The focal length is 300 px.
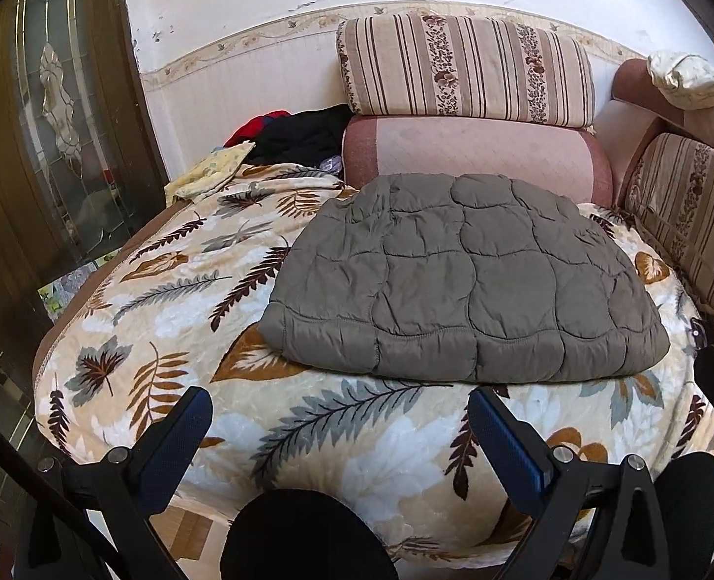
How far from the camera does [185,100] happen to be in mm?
966

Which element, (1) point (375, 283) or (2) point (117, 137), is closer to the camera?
(1) point (375, 283)

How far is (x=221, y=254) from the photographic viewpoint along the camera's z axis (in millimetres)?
559

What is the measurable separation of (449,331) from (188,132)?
1.428 metres

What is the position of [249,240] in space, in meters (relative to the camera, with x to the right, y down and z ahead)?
(-0.216, -0.102, 0.581)

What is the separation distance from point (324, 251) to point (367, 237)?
39 mm

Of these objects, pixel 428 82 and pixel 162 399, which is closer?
pixel 162 399

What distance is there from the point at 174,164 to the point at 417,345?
4.845ft

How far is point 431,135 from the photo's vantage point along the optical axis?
27.15 inches

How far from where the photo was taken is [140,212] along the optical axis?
3.587 ft

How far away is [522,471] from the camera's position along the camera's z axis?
6.6 centimetres

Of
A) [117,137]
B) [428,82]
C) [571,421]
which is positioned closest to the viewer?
[571,421]

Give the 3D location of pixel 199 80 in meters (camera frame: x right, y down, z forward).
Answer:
(-0.634, -0.881, 0.906)

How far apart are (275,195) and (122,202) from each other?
0.829m

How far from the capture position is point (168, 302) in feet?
1.582

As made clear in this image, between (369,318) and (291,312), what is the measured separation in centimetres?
5.4

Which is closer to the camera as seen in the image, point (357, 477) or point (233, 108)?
point (357, 477)

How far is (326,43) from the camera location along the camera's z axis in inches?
32.23

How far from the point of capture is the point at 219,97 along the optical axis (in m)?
0.967

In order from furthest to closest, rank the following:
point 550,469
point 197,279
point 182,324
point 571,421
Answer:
point 197,279, point 182,324, point 571,421, point 550,469

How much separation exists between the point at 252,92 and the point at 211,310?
970 mm

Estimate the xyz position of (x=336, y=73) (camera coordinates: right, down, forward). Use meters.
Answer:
(-0.064, -0.787, 0.895)

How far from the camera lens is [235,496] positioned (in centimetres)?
25.7
